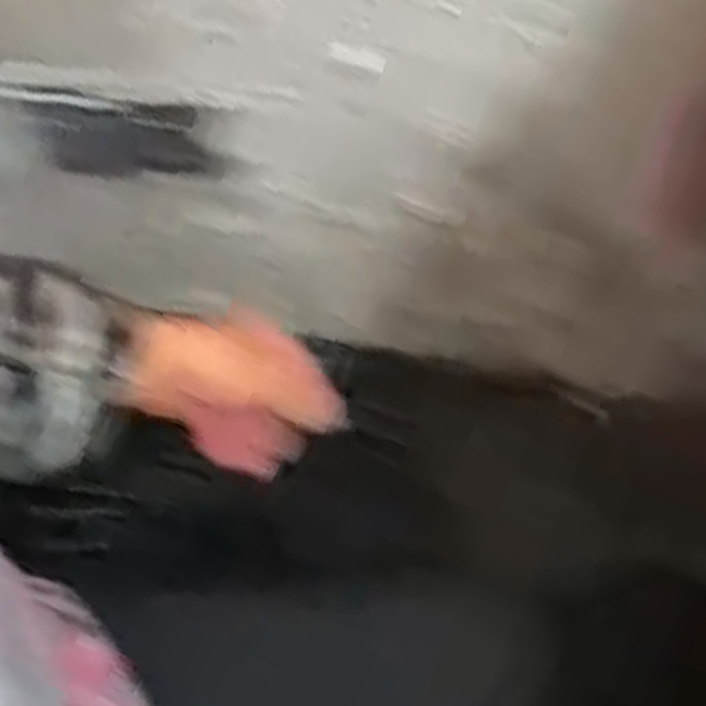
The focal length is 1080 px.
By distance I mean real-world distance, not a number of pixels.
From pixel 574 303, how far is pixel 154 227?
0.445 metres

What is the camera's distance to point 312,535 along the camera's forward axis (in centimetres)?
70.6

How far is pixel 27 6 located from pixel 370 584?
534 millimetres

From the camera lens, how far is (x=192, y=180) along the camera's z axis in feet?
3.444

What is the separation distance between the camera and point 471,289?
3.854ft

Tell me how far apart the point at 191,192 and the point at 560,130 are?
39.7 cm

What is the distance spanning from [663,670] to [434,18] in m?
0.489

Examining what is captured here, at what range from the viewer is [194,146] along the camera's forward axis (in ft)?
3.233

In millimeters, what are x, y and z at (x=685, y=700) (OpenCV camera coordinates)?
(202, 211, 634)

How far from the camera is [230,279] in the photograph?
3.697 ft

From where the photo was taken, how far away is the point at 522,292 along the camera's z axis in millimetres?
1167

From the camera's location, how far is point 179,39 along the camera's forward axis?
2.913 feet

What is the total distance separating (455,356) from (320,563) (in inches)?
22.56

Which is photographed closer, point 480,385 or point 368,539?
point 368,539

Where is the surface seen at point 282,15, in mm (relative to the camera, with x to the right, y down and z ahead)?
(-53, -256, 850)

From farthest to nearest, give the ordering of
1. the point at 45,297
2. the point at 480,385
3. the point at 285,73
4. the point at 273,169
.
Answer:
the point at 480,385
the point at 273,169
the point at 285,73
the point at 45,297

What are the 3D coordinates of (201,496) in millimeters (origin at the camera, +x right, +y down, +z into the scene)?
(-100, 95, 713)

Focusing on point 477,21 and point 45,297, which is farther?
point 477,21

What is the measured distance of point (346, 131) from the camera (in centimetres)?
93.5

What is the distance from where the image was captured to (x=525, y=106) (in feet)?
2.728

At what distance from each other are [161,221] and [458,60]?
0.393 m

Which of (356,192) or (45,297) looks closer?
(45,297)

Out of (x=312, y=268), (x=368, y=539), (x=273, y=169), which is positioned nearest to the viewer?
(x=368, y=539)
